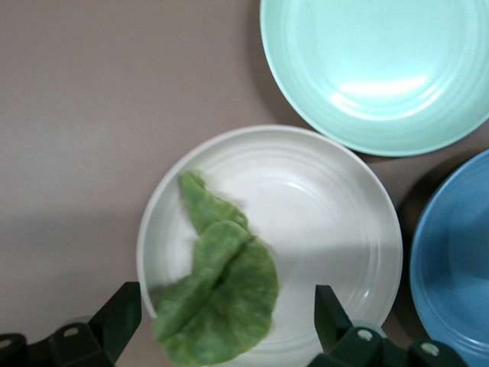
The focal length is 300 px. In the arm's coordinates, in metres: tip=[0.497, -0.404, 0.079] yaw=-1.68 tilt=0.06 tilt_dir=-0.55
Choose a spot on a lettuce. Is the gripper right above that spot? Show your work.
Lettuce: at (221, 290)
Spot straight below the gripper: (231, 264)
Gap right in the image ≈ -0.008 m
Gap up in the image ≈ -0.023 m
Image right, in the arm's axes = (cos(yaw), sin(yaw)) = (cos(-1.68), sin(-1.68)) = (-0.109, -0.994)
Image up, in the arm's axes = (-sin(yaw), cos(yaw)) = (0.994, -0.109)
Move = gap right × image right + gap up × image up = -0.008 × (-0.109, -0.994) + (-0.023) × (0.994, -0.109) = (-0.022, 0.010) m
Target = tip + move = (0.497, -0.404) + (-0.022, 0.010) = (0.475, -0.394) m
Length of the move = √((-0.022)² + 0.010²) = 0.024 m
Lined up (within 0.02 m)? 0.024 ≥ 0.02, so no
